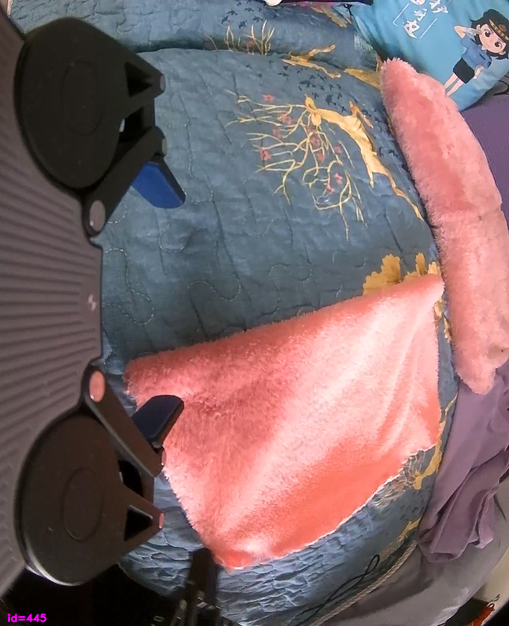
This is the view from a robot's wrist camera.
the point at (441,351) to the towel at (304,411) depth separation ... 4.3in
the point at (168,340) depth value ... 7.2in
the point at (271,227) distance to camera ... 8.6in
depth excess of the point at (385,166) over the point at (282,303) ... 2.6in
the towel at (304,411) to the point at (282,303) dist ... 3.3in
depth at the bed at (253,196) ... 8.4in
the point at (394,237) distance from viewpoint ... 10.8in
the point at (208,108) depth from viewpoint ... 8.2in
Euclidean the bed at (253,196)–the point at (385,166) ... 7.1in
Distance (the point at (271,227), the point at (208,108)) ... 4.8in
